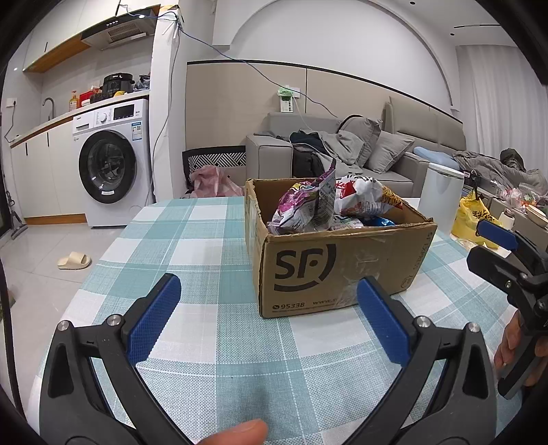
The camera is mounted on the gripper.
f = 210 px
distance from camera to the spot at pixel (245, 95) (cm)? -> 160.5 cm
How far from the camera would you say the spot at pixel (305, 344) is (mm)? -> 173 mm
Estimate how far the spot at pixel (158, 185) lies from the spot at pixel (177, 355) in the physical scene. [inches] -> 50.8 in
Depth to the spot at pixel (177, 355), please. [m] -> 0.151 m
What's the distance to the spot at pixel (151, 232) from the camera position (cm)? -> 35.5 cm
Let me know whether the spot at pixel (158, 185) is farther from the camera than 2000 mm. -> no
